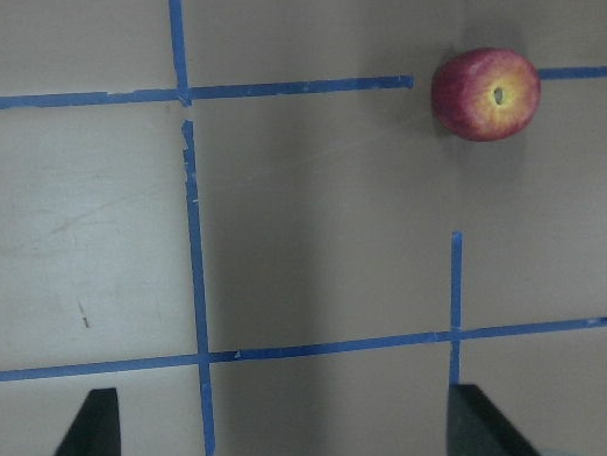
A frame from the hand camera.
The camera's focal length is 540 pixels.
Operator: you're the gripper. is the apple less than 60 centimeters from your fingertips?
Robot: yes
